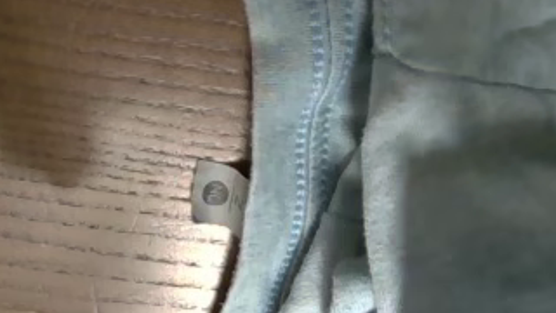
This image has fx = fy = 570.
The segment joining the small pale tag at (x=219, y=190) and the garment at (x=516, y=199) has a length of 7 cm.
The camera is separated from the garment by 13 cm.
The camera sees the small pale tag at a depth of 14 cm.
